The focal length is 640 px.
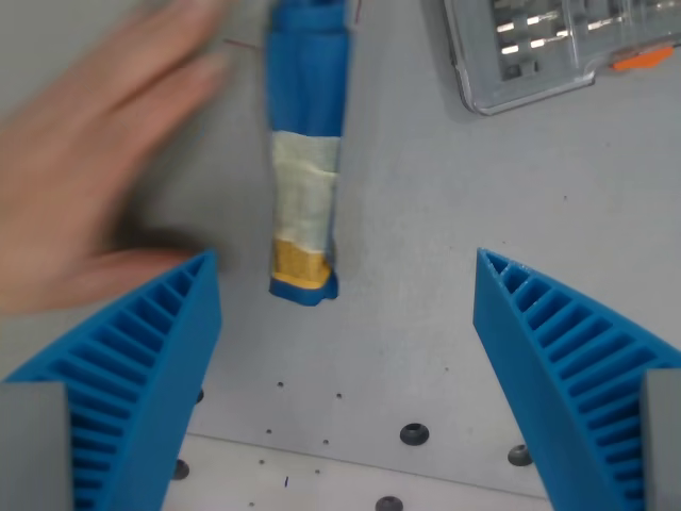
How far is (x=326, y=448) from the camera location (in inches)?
15.93

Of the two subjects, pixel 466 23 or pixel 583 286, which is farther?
pixel 583 286

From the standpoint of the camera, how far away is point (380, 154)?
32.6 centimetres

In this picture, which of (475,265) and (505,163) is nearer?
(505,163)

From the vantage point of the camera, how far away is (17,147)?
26.1cm

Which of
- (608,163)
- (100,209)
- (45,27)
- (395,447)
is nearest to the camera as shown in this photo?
(100,209)

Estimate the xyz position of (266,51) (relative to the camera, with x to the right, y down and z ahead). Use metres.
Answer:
(-0.035, -0.095, 0.293)

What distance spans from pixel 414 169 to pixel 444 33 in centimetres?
6.6

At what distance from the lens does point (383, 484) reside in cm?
41.8

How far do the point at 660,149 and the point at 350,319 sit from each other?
0.183m

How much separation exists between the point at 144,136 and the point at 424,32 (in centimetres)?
13.6

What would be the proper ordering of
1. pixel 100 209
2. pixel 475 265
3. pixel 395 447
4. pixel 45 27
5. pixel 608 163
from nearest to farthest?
1. pixel 100 209
2. pixel 45 27
3. pixel 608 163
4. pixel 475 265
5. pixel 395 447

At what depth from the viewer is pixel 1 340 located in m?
0.369

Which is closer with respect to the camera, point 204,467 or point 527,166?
point 527,166

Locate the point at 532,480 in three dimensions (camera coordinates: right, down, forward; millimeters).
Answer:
(122, 141, 418)

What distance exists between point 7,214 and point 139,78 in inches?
3.03

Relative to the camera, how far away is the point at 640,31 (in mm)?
286

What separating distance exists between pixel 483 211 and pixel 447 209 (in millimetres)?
19

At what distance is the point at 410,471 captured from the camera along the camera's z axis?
0.413 metres

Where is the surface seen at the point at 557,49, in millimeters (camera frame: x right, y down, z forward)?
(95, -95, 290)

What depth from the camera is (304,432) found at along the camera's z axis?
0.399 m

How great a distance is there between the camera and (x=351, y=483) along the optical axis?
41.7 cm
